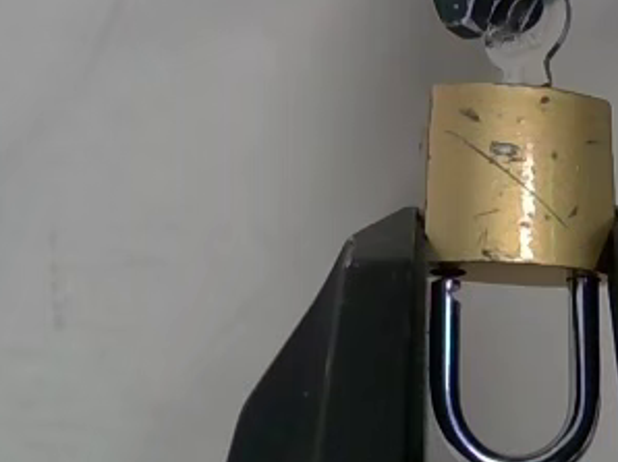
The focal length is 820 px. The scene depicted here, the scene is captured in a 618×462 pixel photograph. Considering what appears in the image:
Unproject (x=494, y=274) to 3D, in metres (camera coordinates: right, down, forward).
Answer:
(0.022, 0.005, 0.094)

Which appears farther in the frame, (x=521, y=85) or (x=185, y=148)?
(x=185, y=148)

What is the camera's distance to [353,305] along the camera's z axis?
75 millimetres

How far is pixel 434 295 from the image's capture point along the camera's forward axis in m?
0.092

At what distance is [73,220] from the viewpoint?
17.2cm

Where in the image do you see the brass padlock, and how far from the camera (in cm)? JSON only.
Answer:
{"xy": [523, 172], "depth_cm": 9.0}

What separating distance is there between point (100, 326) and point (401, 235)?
8.9 centimetres

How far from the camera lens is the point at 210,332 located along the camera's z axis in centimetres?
16.0

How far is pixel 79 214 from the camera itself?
0.564ft

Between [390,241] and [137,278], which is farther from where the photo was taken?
[137,278]

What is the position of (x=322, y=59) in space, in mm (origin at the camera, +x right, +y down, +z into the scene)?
(3, -39, 184)

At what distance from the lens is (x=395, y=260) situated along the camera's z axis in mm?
82

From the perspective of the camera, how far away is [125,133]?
179mm

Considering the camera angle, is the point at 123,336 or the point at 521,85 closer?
the point at 521,85

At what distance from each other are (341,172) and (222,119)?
28 mm

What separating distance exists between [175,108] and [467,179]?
0.335 feet

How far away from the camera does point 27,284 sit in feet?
0.547

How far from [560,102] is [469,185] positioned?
0.048ft
